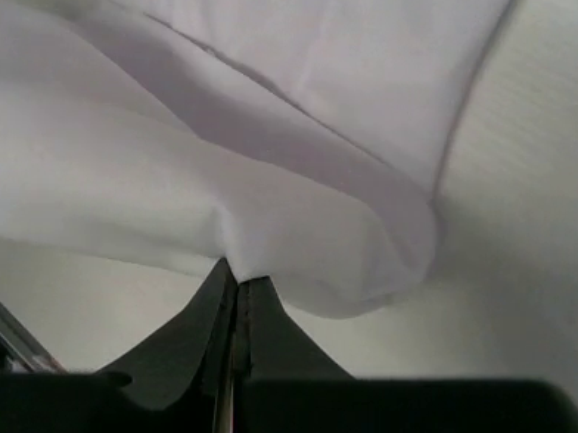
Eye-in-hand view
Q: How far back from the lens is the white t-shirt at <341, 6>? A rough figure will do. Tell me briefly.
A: 10 in from the camera.
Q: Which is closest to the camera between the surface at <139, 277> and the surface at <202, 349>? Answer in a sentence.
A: The surface at <202, 349> is nearer.
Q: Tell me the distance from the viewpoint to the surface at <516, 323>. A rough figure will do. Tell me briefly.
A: 10 in.
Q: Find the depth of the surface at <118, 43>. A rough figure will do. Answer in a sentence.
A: The depth is 12 in.
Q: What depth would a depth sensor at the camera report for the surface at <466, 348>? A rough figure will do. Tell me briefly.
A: Maybe 10 in.
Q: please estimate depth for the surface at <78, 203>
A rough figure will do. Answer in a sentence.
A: The camera is 6 in from the surface at <78, 203>.
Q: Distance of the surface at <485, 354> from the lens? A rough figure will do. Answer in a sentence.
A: I'd say 10 in.
